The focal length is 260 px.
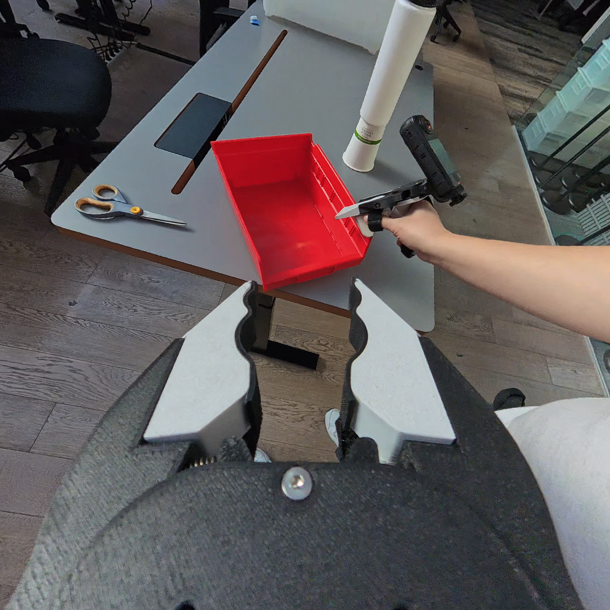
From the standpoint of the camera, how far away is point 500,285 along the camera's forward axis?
328 mm

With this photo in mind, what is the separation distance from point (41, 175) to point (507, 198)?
3.11 m

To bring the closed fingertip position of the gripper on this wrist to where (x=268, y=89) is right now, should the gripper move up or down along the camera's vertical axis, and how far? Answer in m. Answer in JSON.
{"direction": "up", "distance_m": 0.631}

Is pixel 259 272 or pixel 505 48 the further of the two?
pixel 505 48

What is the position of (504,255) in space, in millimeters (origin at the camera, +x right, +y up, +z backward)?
(249, 61, -319)

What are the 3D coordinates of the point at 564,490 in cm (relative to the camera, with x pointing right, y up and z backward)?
(21.0, -15.0, -20.7)

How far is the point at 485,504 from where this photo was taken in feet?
0.17

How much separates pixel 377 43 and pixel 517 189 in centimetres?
188.0

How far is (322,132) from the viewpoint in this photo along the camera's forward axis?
0.72 metres

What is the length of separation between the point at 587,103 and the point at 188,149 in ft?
10.22

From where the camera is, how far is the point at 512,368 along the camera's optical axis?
1.38 meters

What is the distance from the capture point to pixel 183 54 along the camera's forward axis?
211.6 centimetres

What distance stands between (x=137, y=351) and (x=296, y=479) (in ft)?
4.18

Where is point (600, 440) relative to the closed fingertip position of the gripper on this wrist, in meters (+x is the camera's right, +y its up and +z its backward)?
(0.247, -0.127, -0.060)

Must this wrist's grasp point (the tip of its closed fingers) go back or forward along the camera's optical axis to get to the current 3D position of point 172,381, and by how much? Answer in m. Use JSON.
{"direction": "back", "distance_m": 0.076}

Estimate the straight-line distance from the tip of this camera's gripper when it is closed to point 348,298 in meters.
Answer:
0.36

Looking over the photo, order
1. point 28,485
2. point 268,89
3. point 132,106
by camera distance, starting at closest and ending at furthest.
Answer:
point 268,89 → point 28,485 → point 132,106

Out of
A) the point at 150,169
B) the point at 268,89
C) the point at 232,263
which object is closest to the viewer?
the point at 232,263

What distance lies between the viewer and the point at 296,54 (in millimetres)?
888

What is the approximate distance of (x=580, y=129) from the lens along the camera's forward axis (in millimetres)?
2068

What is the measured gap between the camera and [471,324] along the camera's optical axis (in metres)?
1.46

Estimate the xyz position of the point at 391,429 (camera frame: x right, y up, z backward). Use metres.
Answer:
(0.021, -0.031, -0.063)

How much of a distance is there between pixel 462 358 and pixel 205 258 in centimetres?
138.5

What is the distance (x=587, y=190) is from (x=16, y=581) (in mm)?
3911

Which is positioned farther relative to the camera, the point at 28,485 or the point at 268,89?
the point at 28,485

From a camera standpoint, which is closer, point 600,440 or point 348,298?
point 600,440

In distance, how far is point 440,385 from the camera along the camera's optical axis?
0.07 meters
